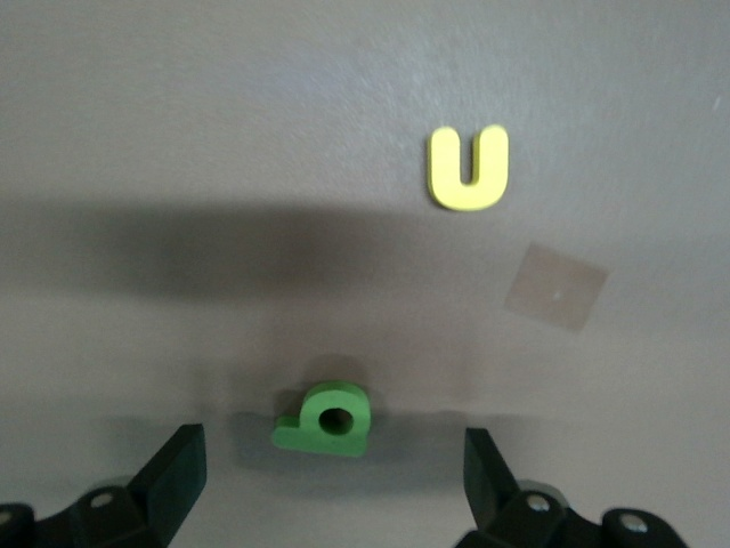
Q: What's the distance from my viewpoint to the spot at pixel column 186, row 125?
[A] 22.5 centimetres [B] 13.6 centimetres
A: B
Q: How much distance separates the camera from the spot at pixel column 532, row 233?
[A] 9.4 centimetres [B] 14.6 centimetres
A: B
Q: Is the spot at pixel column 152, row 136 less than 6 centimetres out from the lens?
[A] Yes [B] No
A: B
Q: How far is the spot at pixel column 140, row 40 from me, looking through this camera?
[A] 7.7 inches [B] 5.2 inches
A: B
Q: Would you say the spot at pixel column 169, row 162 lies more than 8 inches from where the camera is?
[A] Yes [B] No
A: B
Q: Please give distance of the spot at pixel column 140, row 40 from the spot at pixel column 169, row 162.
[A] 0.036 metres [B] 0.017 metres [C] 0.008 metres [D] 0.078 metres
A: A
